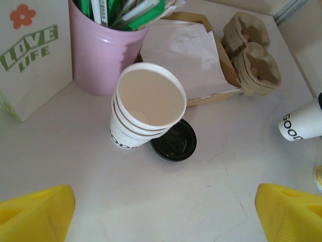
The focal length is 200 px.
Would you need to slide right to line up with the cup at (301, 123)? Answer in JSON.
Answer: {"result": true}
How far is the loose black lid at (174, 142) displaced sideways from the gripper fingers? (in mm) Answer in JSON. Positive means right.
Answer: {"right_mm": 22}
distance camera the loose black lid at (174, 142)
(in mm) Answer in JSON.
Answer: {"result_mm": 378}
